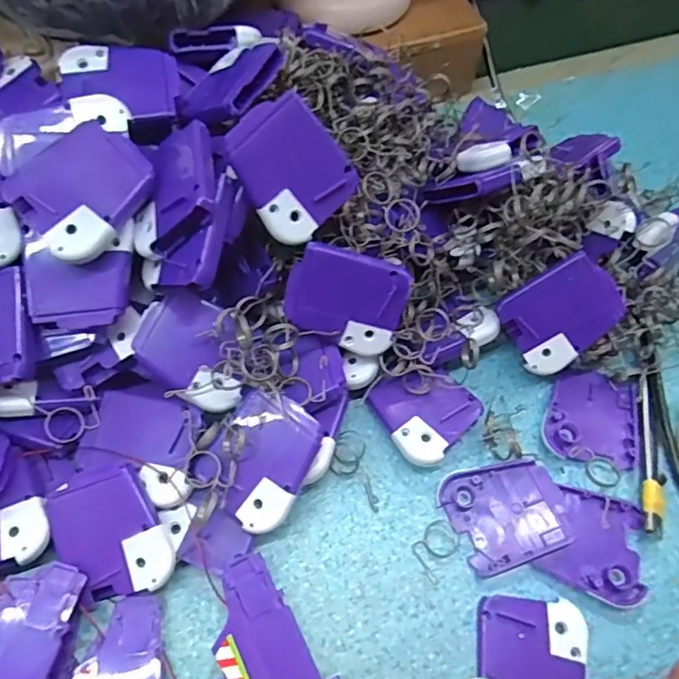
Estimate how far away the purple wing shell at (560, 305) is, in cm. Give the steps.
Opposite edges: (516, 346), (616, 283)
Actual size ≈ 6.7 cm
Apparent size = √((616 - 516)² + (346 - 283)²) = 118 px
Focal length ≈ 560 px
Distance = focal length · actual size / apparent size = 560 · 6.7 / 118 = 31.8 cm
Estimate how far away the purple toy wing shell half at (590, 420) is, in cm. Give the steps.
Opposite edges: (590, 371), (590, 460)
Actual size ≈ 5.2 cm
Apparent size = 460 - 371 = 89 px
Distance = focal length · actual size / apparent size = 560 · 5.2 / 89 = 32.7 cm
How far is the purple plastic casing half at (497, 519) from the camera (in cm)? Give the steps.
Opposite edges: (453, 529), (557, 484)
Actual size ≈ 6.1 cm
Apparent size = √((557 - 453)² + (529 - 484)²) = 113 px
Distance = focal length · actual size / apparent size = 560 · 6.1 / 113 = 30.2 cm
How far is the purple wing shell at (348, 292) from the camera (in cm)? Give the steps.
Opposite edges: (288, 275), (401, 318)
Actual size ≈ 6.4 cm
Apparent size = √((401 - 288)² + (318 - 275)²) = 121 px
Distance = focal length · actual size / apparent size = 560 · 6.4 / 121 = 29.6 cm
